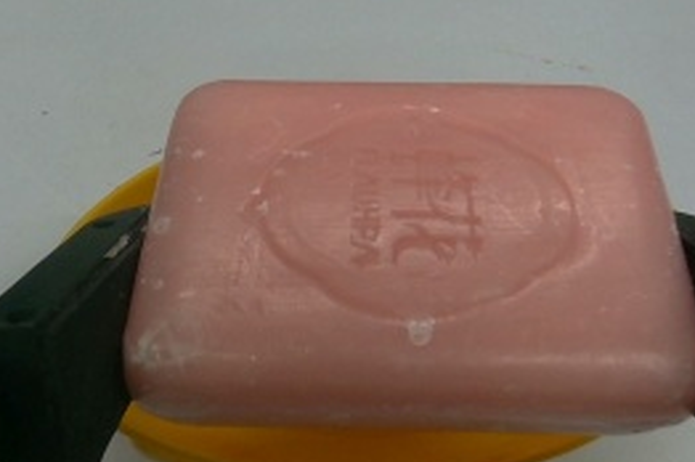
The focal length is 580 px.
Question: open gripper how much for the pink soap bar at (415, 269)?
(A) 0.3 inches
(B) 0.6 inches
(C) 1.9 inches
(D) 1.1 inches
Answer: (C) 1.9 inches

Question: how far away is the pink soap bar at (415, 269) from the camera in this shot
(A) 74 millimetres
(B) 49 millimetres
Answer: (A) 74 millimetres

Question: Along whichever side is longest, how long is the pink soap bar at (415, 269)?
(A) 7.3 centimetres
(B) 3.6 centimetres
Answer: (A) 7.3 centimetres

